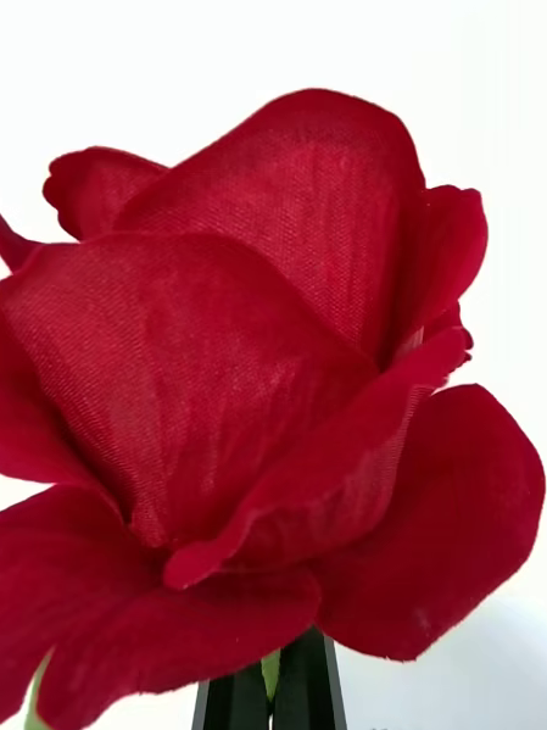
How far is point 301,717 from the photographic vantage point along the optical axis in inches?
3.04

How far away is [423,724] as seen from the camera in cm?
14.5

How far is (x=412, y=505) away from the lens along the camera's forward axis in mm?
78

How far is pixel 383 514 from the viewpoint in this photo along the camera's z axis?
79mm

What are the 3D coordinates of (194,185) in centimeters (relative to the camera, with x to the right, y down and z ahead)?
(-1.3, -3.0, 7.9)

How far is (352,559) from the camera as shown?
7.7 cm

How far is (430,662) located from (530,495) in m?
0.10

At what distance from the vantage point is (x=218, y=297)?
76 mm

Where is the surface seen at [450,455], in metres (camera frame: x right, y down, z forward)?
(0.029, 0.015, 0.079)

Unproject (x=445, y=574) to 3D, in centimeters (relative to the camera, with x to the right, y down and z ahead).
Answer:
(2.5, 3.0, 6.9)

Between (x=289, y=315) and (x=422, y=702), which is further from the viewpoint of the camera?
(x=422, y=702)

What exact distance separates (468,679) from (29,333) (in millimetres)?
157

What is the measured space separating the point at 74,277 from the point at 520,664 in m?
0.17

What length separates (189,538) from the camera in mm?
83

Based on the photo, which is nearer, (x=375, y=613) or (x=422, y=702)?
(x=375, y=613)

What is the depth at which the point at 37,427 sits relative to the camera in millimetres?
82

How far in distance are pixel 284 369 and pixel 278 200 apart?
29 millimetres

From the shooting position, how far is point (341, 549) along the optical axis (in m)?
0.08

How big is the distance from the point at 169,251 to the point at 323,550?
53 millimetres

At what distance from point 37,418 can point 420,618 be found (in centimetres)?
6.9

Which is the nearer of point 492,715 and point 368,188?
point 368,188
